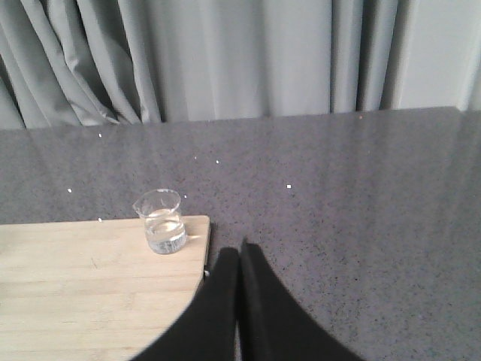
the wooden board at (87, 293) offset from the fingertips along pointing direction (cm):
22
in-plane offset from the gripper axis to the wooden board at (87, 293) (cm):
left: 16 and down: 18
